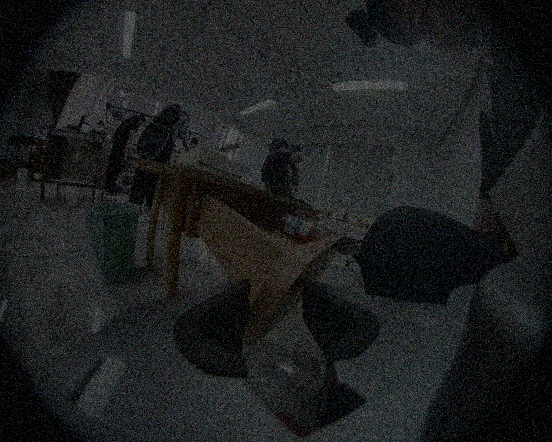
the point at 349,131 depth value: 2.91 metres.
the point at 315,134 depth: 3.49 metres.
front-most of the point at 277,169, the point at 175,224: The point at 175,224.
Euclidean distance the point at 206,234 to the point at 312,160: 4.17 metres.
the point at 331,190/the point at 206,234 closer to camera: The point at 206,234.
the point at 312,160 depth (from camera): 3.75 metres.
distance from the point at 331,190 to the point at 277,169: 2.55 metres.
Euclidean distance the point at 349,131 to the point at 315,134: 0.99 metres.
